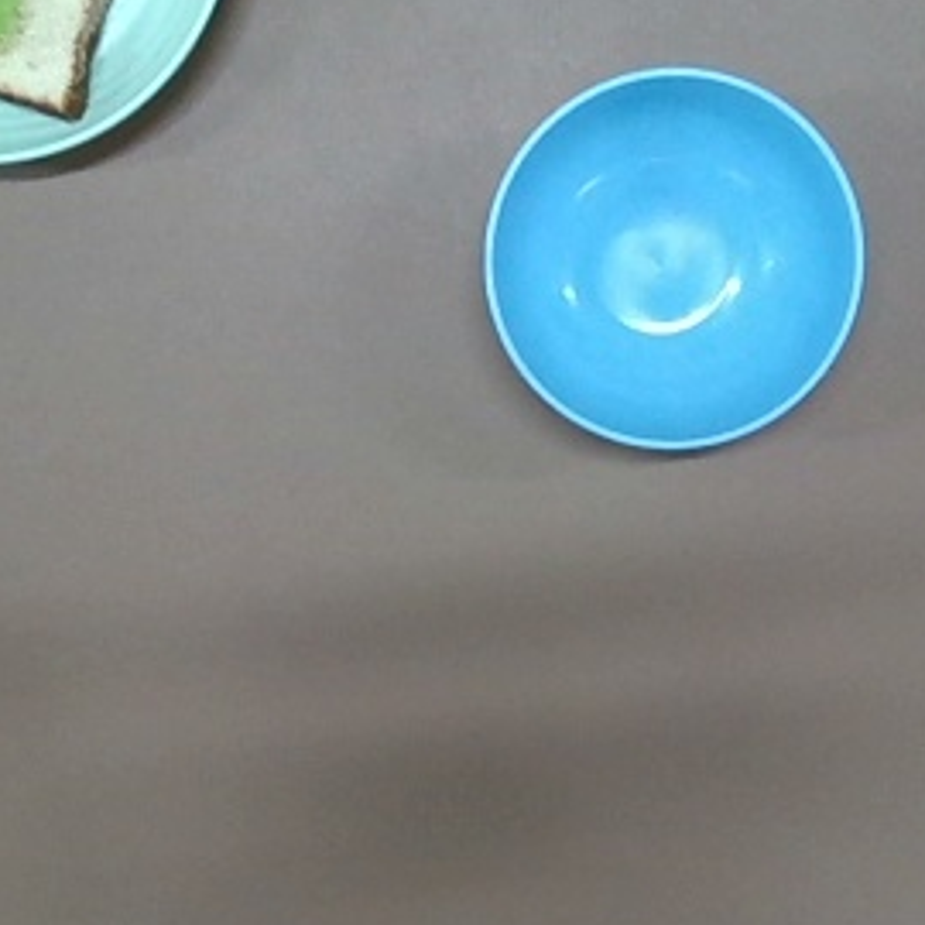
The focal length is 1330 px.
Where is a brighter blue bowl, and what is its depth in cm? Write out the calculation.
Position in the image: (673, 231)
Edge pixels: (673, 70), (673, 450)
Apparent span = 450 - 70 = 380 px
Actual span ≈ 13.8 cm
Depth = focal length * actual span / apparent span = 1330 * 13.8 / 380 = 48.3 cm
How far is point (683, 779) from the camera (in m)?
0.552
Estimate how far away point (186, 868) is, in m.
0.563
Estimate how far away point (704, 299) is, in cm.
51.2
